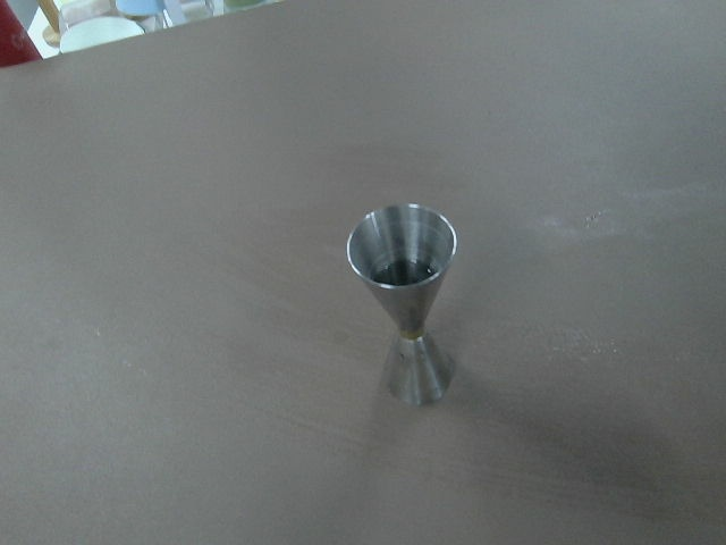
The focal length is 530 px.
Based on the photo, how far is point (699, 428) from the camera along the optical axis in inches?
11.06

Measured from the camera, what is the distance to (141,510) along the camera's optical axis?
1.013ft

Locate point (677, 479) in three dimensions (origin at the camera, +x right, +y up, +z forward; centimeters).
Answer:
(15.9, -10.3, 26.5)

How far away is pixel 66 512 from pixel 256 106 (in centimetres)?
48.7

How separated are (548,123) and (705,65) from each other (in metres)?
0.180

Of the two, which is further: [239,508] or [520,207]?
[520,207]

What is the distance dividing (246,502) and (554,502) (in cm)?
16.7

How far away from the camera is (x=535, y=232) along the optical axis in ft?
1.340

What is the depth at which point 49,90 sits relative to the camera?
80.5cm

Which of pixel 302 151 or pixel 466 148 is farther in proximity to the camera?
pixel 302 151

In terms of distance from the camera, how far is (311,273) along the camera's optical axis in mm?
423

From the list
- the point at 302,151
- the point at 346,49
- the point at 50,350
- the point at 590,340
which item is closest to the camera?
the point at 590,340

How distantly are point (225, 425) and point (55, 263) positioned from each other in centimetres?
27.9

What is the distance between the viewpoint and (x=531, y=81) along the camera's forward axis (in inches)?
22.45

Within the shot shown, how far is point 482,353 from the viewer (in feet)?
1.115

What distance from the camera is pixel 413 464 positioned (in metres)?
0.297

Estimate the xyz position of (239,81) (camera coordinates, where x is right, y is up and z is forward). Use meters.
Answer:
(-0.165, 0.260, 0.705)

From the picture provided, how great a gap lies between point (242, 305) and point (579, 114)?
1.202ft

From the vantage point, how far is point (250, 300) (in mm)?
415

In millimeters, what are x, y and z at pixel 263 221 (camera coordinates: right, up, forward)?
(-92, 49, 484)

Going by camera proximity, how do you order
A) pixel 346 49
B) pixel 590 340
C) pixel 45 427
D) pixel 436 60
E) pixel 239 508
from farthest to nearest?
1. pixel 346 49
2. pixel 436 60
3. pixel 45 427
4. pixel 590 340
5. pixel 239 508

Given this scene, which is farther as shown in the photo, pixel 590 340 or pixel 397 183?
pixel 397 183

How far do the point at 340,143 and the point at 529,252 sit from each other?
0.816 feet
